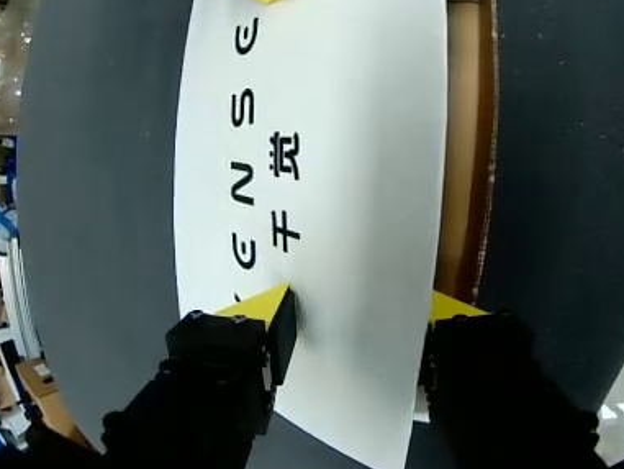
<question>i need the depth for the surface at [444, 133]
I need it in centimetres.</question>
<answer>Roughly 7.0 centimetres</answer>
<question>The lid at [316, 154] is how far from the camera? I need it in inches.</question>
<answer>Roughly 3.8 inches</answer>
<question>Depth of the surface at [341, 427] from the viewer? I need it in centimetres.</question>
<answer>Roughly 11.2 centimetres</answer>
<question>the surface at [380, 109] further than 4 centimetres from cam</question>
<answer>Yes</answer>
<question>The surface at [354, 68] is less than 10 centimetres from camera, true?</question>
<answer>Yes</answer>
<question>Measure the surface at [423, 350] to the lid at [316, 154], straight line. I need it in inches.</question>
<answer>Roughly 2.4 inches</answer>
